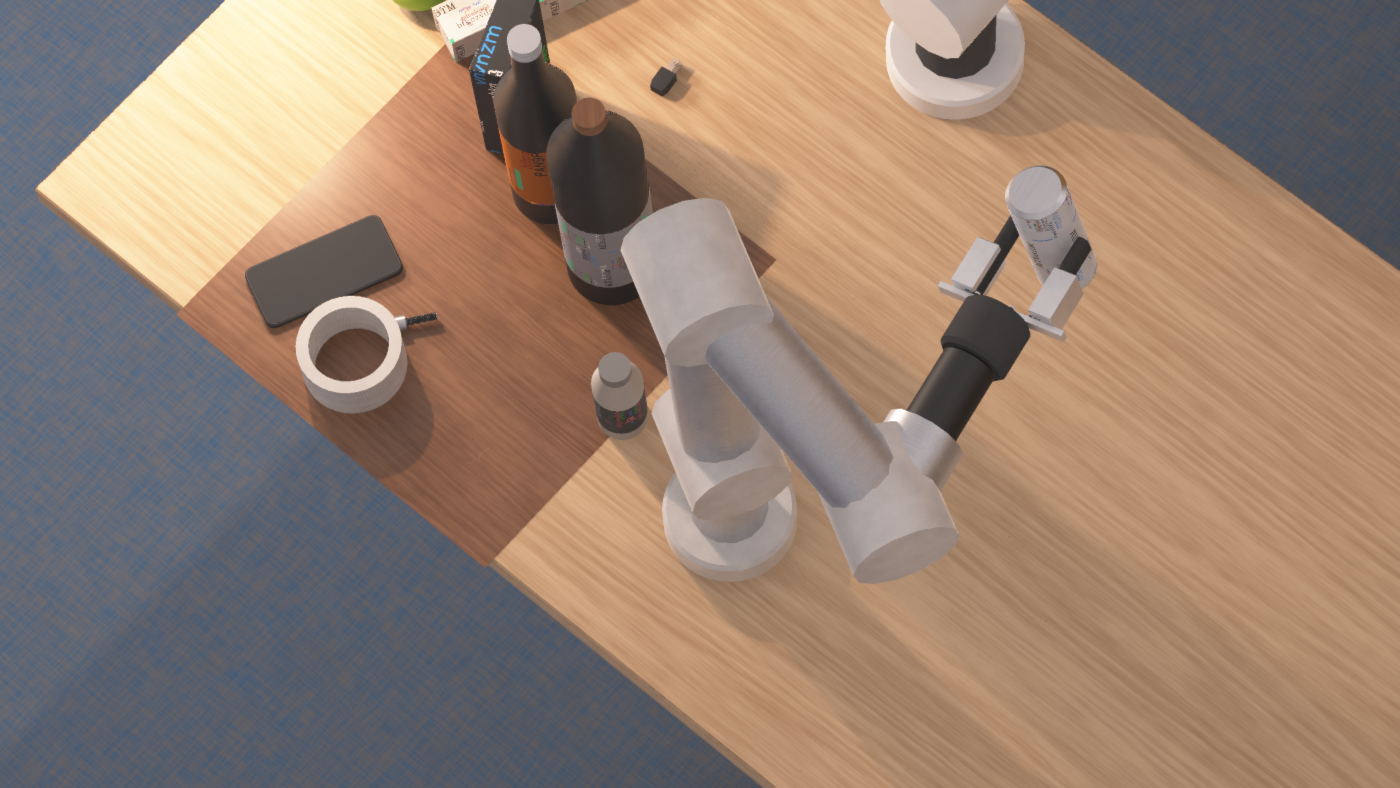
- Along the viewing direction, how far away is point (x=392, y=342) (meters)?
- Approx. 3.90 metres
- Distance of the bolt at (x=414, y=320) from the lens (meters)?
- Approx. 3.95 metres
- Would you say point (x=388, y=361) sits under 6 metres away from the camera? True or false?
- True
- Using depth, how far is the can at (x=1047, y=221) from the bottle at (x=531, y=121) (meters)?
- Approx. 0.56 metres
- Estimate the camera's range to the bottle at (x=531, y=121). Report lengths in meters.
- Approx. 3.82 metres
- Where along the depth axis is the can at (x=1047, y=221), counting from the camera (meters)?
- Approx. 3.49 metres
